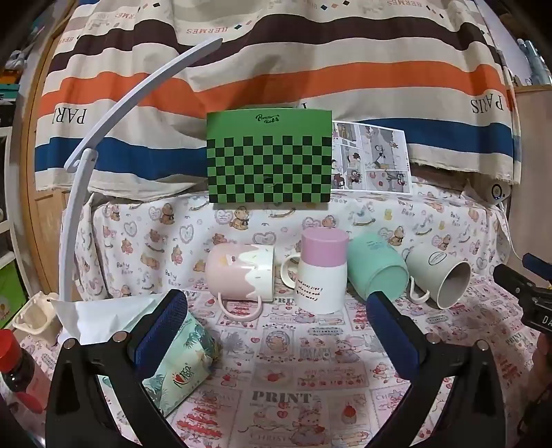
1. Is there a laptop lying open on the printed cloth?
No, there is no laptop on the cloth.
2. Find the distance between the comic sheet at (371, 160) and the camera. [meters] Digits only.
0.396
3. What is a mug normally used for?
Drinking hot drinks
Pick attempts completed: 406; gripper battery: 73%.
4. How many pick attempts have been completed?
406 pick attempts
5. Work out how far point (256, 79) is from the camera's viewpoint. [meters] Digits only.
0.303
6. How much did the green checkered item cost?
I can't tell its price from the photo.
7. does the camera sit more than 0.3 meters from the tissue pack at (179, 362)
No.
